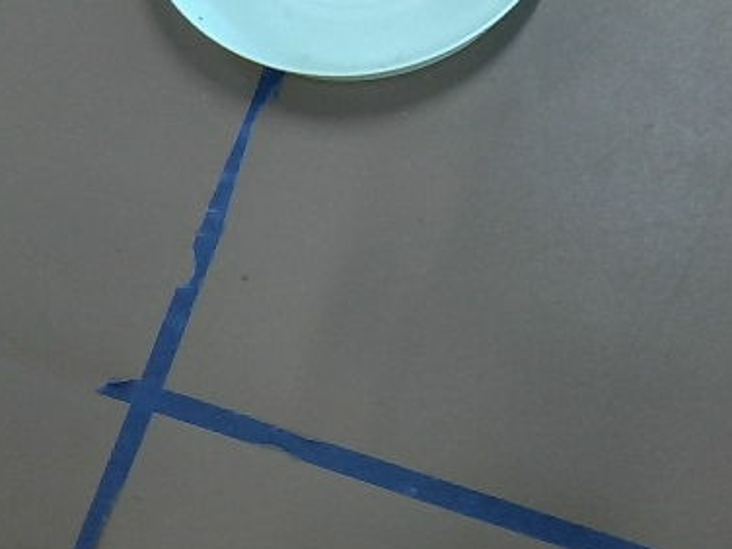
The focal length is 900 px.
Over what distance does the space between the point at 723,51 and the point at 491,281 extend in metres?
0.120

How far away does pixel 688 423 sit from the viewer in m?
0.291

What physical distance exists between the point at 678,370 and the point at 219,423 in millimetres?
157

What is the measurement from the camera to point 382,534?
0.960ft

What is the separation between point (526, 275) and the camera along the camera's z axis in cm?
30.9

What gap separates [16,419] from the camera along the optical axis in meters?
0.317

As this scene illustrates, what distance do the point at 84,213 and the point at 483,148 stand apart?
5.71 inches

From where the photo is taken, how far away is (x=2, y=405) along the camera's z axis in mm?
319

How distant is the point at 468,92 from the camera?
12.98 inches

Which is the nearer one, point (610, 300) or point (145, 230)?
point (610, 300)

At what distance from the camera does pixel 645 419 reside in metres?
0.293

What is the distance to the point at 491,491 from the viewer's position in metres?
0.292

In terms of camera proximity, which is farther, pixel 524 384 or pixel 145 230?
pixel 145 230

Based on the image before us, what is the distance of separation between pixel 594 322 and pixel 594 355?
0.011m

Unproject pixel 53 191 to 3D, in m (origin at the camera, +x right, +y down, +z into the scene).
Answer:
(-0.113, -0.029, 0.337)

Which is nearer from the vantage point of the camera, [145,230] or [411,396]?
[411,396]

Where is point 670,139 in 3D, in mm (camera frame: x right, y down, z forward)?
(108, -48, 317)

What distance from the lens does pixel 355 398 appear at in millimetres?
305

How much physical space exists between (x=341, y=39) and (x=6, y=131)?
5.03 inches

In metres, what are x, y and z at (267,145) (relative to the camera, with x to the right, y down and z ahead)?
(-0.035, -0.046, 0.333)

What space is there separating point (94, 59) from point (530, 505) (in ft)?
0.747
